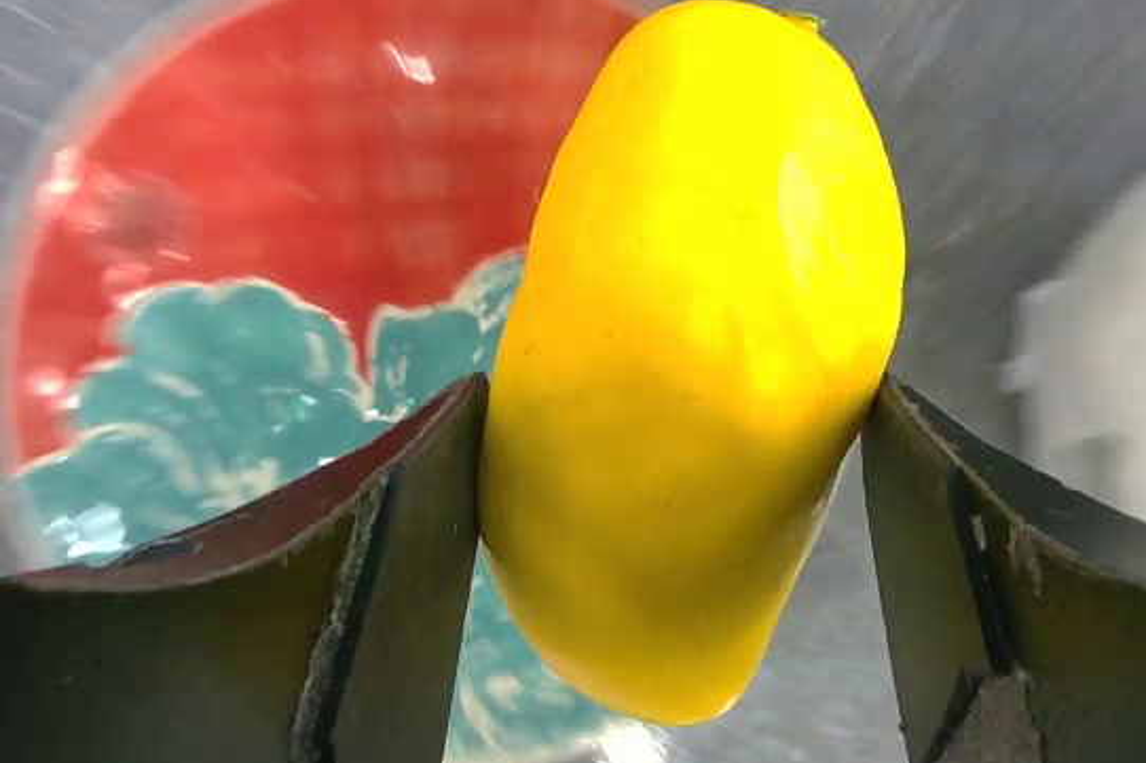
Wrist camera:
How wide do my fingers need to spread to hold the yellow mango near (707, 313)? -> About 0.05 metres.
Report the longest visible dimension of the yellow mango near (707, 313). -> About 0.11 metres.
The plate near (275, 222) from the yellow mango near (707, 313), distance? -> About 0.16 metres.
